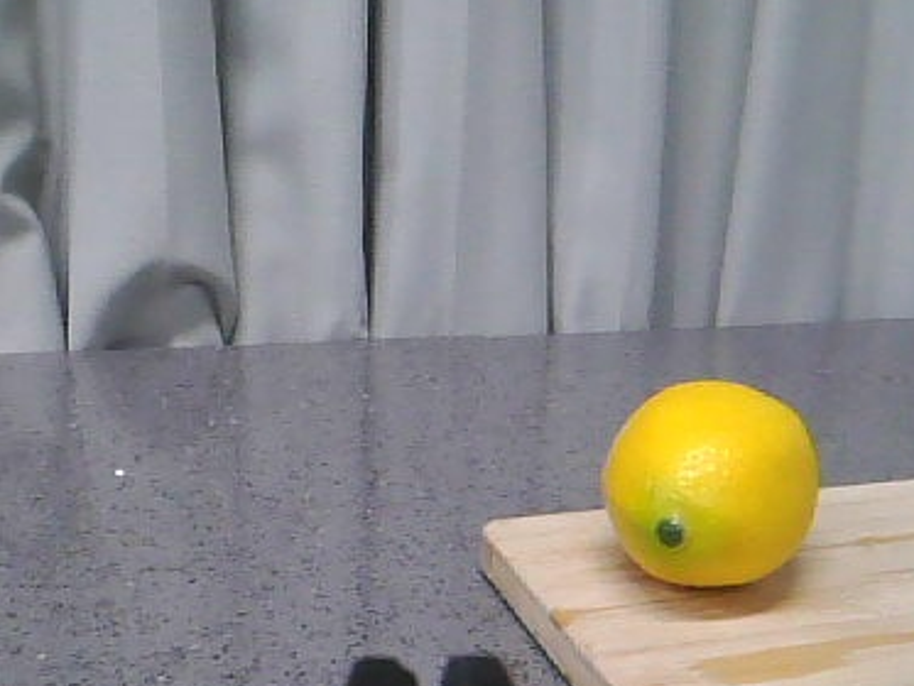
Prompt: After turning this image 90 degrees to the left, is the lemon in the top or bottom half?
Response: top

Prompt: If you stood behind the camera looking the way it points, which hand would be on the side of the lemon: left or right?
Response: right

